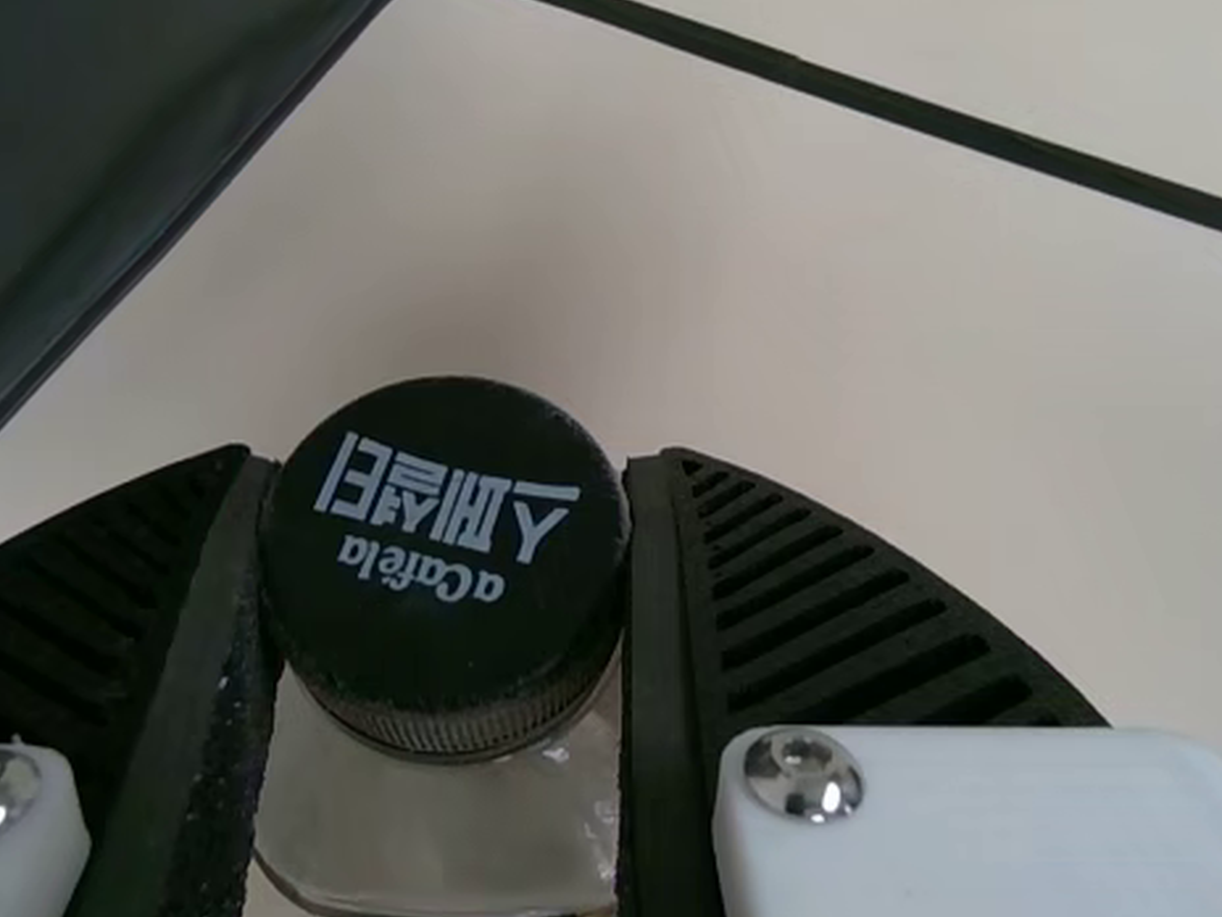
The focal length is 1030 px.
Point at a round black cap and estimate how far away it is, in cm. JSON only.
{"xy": [449, 528], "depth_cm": 11.0}
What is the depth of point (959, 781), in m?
0.07
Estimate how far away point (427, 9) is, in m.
0.41
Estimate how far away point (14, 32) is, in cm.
26.4
